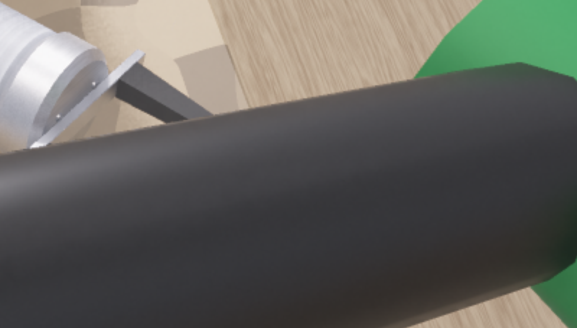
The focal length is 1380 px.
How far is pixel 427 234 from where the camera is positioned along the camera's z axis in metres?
0.385

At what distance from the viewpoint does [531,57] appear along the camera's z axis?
45.0cm

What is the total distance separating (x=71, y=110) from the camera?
744 mm

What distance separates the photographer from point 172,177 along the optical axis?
0.346m

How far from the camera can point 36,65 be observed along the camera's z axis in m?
0.722

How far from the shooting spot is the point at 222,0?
171.0 cm

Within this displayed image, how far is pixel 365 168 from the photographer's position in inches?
14.80

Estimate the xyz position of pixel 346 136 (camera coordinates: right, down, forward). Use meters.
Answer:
(0.016, -0.008, 0.381)

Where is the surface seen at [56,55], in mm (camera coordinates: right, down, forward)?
(-121, -57, 726)

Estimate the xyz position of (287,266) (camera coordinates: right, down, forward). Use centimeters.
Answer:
(0.0, 2.6, 35.5)

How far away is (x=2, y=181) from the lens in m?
0.326

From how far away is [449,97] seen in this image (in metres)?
0.413
